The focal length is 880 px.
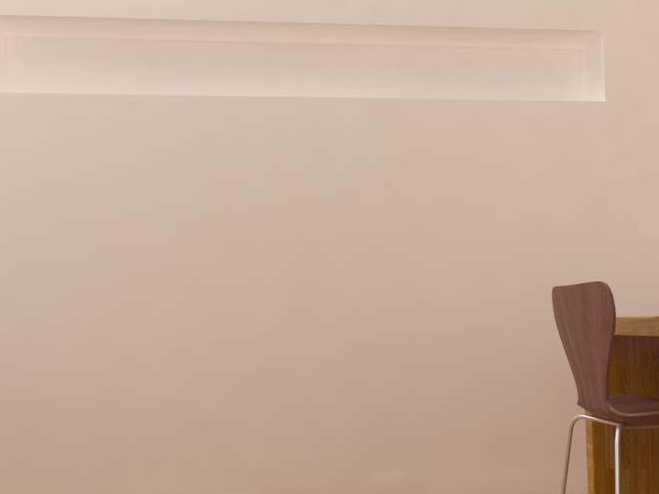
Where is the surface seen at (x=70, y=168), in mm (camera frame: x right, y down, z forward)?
(-846, -256, 2946)

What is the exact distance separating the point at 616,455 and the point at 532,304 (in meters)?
1.14

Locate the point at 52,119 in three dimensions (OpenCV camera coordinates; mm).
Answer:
(-906, -416, 2956)

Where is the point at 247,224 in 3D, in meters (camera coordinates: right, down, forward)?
(-0.27, -0.08, 2.98)

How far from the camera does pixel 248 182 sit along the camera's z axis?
299 cm

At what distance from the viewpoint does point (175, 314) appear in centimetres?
293

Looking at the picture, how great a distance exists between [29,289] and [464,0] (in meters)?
1.77

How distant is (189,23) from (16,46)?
0.64 meters

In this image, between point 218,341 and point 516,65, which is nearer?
point 218,341

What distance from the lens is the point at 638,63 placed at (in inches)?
124

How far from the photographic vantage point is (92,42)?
3209 mm

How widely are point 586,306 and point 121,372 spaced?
1572 mm

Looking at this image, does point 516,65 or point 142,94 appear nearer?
point 142,94

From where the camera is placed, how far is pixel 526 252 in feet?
9.99

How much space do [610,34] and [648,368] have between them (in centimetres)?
129

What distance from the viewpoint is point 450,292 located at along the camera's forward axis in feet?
9.88

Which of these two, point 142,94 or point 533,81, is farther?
point 533,81

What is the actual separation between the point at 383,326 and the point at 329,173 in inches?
21.7

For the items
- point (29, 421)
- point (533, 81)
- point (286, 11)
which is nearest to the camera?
point (29, 421)

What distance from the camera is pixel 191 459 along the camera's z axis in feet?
9.50

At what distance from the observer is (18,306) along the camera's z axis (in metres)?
2.90

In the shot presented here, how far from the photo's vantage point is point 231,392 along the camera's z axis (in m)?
2.92

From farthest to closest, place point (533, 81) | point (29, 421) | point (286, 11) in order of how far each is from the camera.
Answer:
point (533, 81)
point (286, 11)
point (29, 421)
